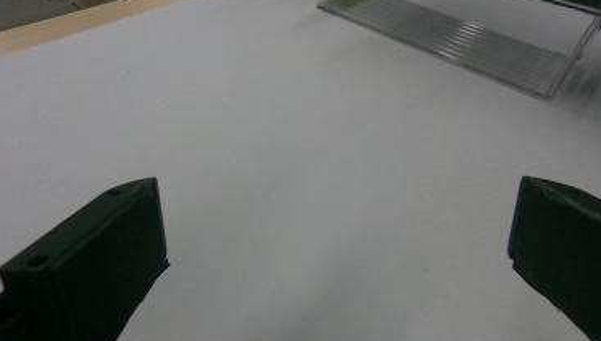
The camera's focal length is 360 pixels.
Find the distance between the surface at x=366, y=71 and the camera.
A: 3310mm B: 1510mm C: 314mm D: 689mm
C
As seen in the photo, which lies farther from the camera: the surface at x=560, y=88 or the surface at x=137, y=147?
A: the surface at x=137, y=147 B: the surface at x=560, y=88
B
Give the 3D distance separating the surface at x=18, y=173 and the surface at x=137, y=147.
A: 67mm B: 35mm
A
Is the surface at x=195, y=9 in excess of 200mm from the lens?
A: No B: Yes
B
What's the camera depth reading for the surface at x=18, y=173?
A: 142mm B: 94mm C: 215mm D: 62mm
C
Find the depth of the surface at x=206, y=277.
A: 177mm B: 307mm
A
